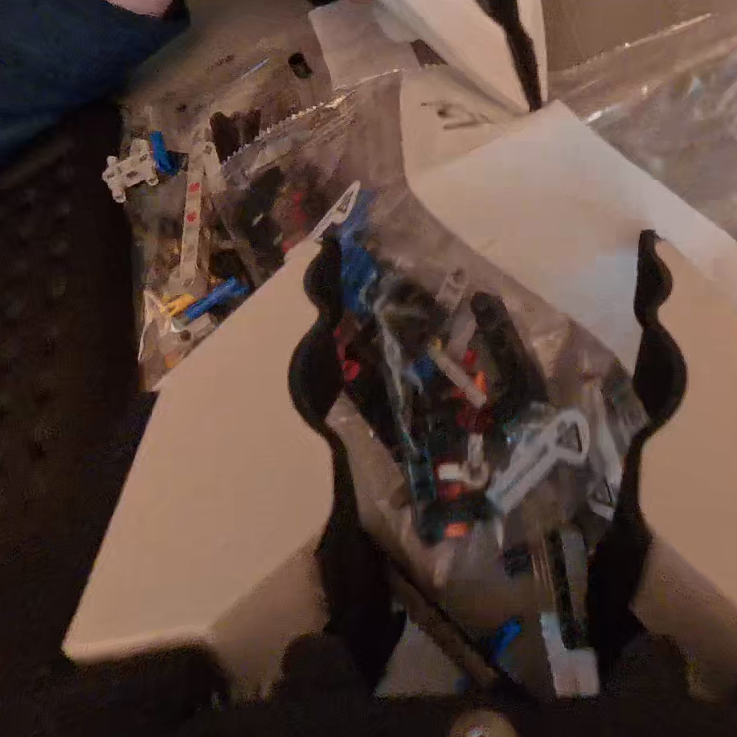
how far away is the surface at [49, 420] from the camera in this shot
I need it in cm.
Approx. 27.9 centimetres.
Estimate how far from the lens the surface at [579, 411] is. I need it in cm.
Approx. 17.4 centimetres.
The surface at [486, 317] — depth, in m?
Approx. 0.195 metres.
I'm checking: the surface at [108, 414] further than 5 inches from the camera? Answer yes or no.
Yes.
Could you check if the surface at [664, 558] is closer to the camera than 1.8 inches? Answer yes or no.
No.
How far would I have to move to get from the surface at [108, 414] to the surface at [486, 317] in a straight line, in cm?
Approx. 15.9 centimetres.
